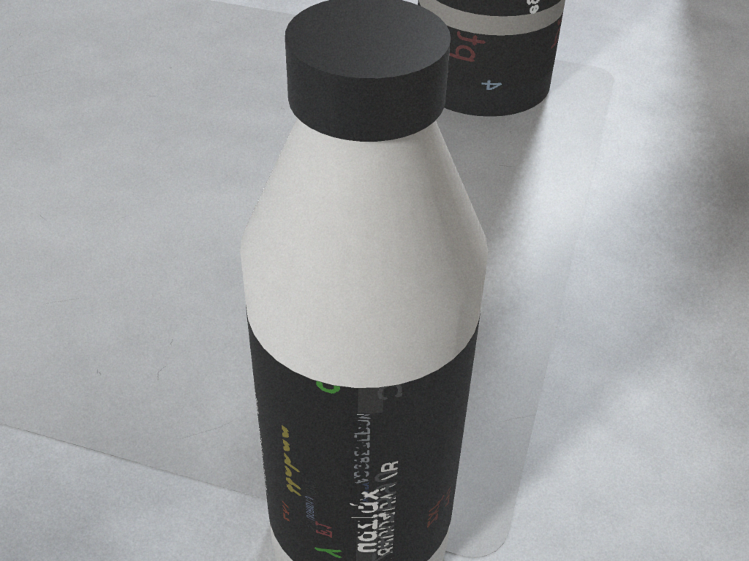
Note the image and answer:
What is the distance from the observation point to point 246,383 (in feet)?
1.06

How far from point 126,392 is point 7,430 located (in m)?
0.04

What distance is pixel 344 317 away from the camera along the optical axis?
18.1 cm

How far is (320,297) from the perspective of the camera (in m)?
0.18

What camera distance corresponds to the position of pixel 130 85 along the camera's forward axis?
1.508 ft

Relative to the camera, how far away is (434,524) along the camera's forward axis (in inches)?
9.69

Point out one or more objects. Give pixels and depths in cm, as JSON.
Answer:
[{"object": "bottle", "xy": [363, 291], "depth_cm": 17.9}]

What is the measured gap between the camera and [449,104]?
448 millimetres

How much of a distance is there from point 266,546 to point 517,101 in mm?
256

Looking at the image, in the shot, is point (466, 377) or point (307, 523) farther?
point (307, 523)

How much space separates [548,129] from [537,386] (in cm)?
16.1

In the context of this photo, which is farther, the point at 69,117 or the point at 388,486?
the point at 69,117

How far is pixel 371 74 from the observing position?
157 mm

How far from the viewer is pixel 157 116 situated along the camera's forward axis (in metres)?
0.44

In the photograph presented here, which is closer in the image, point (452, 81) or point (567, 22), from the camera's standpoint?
point (452, 81)

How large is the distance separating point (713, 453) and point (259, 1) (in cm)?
35.8

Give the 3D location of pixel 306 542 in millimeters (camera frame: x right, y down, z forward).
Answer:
(-18, 69, 244)

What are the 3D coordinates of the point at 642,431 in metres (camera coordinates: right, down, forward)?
(0.090, 0.051, 0.311)
